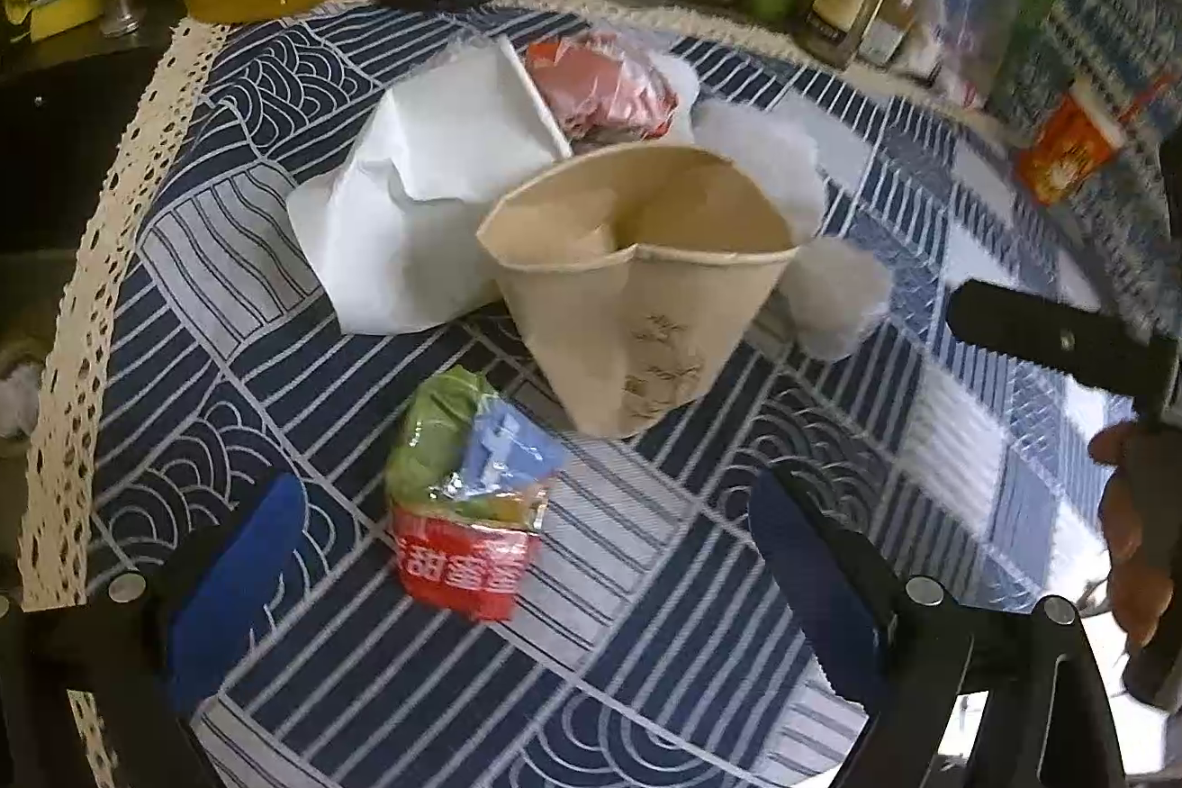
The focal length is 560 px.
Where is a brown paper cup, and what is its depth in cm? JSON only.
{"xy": [636, 294], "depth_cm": 13.7}
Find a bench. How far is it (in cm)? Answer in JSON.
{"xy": [618, 709], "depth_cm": 14.0}
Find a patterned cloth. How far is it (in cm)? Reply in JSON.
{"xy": [366, 691], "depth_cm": 13.0}
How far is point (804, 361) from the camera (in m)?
0.220
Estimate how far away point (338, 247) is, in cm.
15.1
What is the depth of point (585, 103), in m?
0.143
